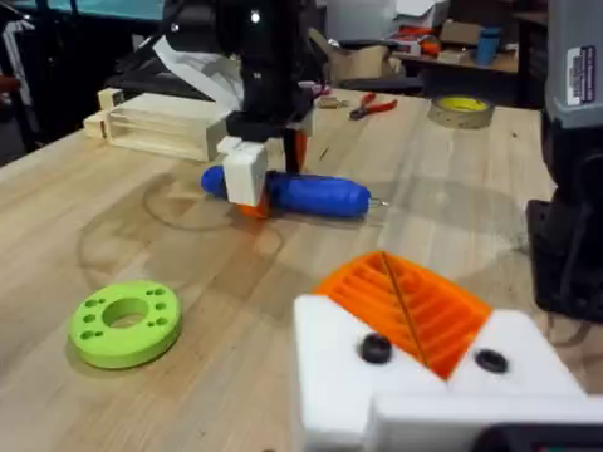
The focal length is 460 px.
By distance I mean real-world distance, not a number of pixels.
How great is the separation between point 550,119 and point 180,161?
47.3cm

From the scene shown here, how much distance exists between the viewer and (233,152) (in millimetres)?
473

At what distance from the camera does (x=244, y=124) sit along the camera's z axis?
1.565 feet

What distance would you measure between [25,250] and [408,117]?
646 mm

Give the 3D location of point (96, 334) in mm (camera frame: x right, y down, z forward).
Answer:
(-162, 86, 350)

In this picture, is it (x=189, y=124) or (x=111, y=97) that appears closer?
(x=189, y=124)

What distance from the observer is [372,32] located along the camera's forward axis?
7.009 feet

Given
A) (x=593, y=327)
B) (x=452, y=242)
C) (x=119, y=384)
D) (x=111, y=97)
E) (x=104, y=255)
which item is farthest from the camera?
(x=111, y=97)

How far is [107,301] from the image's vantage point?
1.246 feet

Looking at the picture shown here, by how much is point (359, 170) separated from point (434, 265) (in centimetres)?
22.3

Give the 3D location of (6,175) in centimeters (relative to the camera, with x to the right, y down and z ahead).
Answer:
(-41.3, -7.1, 61.7)

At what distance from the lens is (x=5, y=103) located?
3376mm

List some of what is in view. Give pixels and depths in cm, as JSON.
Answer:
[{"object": "tape roll", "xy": [461, 111], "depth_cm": 78.4}, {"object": "pale wooden tray", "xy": [157, 126], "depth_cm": 68.6}]

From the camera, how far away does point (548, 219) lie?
47.4 centimetres

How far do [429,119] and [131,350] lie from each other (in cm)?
66.4

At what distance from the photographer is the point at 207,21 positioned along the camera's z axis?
0.41 metres

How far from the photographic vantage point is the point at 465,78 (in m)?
1.98

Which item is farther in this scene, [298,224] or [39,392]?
[298,224]
